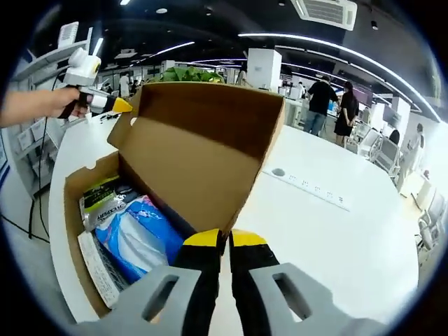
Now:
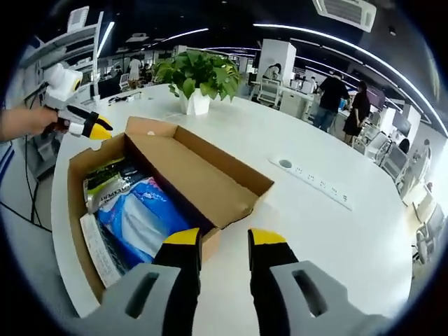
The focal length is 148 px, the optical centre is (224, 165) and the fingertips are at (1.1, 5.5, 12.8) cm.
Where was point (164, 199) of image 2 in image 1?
[159, 217]
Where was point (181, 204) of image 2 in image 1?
[176, 221]
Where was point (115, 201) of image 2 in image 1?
[111, 220]
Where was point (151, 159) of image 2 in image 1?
[144, 177]
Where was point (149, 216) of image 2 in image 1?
[145, 234]
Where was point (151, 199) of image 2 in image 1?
[146, 218]
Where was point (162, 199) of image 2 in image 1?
[157, 217]
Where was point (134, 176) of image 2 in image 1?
[129, 195]
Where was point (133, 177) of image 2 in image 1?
[128, 195]
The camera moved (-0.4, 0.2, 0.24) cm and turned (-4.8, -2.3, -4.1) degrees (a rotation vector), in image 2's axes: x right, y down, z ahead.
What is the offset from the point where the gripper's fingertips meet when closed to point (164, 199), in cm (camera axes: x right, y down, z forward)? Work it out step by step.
In image 1: (159, 217)
Lens distortion: too large to triangulate
Estimated depth ≈ 17.2 cm
Right of the camera ≈ -7.4 cm
Down from the camera ≈ 4.3 cm
Offset = (right, down, depth) - fingertips = (-7.4, 4.3, 17.2) - (1.1, 5.5, 12.8) = (-8.5, -1.2, 4.4) cm
Is that point where the fingertips would close? no
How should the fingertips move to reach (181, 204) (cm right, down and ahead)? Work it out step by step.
In image 1: (176, 221)
Lens distortion: small
Corrected for the turn = (176, 221) rotated by (4.8, 2.3, 4.1) degrees = (180, 203)
Shift in x = 180 - 181 = -1 px, too small to triangulate
Estimated depth ≈ 17.2 cm
Right of the camera ≈ -5.2 cm
Down from the camera ≈ 4.7 cm
Offset = (right, down, depth) - fingertips = (-5.2, 4.7, 17.2) - (1.1, 5.5, 12.8) = (-6.3, -0.8, 4.4) cm
Is that point where the fingertips would close? no
